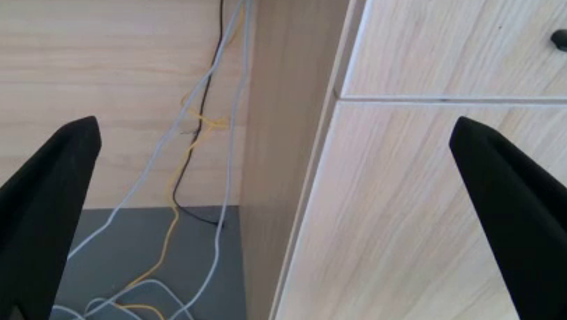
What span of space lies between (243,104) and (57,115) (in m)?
0.376

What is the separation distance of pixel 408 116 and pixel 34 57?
0.690 metres

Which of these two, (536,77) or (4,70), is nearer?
(536,77)

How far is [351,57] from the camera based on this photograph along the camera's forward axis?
354mm

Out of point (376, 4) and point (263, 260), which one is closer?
point (376, 4)

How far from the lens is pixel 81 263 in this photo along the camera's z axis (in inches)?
40.49

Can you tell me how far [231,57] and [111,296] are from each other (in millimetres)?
584

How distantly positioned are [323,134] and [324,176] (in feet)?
0.172

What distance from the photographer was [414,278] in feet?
2.065

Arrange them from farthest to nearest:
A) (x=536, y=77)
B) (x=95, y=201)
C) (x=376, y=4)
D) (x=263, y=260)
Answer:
(x=95, y=201), (x=263, y=260), (x=536, y=77), (x=376, y=4)

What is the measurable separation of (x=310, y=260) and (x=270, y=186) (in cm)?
15.3

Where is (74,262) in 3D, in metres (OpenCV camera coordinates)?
(-0.486, 0.239, 1.040)

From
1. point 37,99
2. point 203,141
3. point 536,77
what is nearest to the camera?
point 536,77

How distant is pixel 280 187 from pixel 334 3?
0.294 m

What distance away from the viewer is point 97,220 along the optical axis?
109.3cm

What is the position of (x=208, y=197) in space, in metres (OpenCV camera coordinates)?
(-0.187, 0.097, 1.140)

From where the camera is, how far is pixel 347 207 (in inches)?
19.89

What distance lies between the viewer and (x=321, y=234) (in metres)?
0.534

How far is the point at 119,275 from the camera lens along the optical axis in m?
1.019

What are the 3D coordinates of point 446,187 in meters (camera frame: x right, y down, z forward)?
(0.168, 0.030, 0.497)

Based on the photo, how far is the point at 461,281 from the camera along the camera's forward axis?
652 mm

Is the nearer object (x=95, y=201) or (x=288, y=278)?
(x=288, y=278)

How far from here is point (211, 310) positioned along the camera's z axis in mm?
1006
